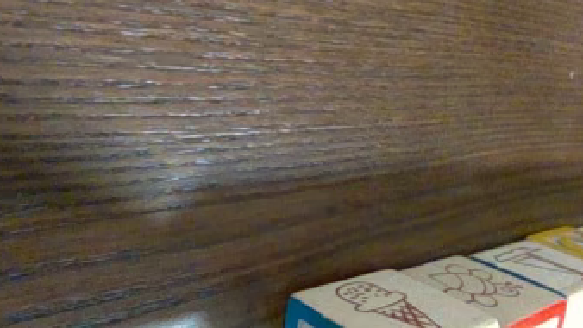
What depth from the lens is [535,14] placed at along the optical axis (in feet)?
0.47

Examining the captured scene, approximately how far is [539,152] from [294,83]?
9.4 centimetres

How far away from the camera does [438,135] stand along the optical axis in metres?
0.13

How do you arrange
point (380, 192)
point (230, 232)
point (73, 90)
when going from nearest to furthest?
point (73, 90)
point (230, 232)
point (380, 192)

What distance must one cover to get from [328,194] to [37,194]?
54mm

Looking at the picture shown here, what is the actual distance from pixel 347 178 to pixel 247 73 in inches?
1.29

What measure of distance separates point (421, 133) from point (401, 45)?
0.070 ft

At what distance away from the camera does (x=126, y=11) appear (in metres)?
0.08

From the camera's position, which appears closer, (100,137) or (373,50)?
(100,137)

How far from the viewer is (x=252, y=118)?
0.10 m

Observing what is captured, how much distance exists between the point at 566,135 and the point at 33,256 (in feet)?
0.50

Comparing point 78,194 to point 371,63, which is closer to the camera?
point 78,194

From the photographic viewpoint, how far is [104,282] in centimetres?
8.9

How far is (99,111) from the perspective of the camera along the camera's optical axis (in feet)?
0.27

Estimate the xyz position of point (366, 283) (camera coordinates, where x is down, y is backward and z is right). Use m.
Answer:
(0.026, -0.118, 0.016)

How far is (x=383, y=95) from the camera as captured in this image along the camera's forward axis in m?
0.12

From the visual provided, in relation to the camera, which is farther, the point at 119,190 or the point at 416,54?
the point at 416,54

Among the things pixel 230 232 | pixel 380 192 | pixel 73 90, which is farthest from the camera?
pixel 380 192

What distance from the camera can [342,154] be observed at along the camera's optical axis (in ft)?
0.37

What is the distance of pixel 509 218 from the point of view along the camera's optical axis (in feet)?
0.52

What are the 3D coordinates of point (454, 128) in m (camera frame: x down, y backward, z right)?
(-0.008, -0.134, 0.040)

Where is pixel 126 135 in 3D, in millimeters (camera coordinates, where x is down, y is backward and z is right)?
(-4, -86, -24)
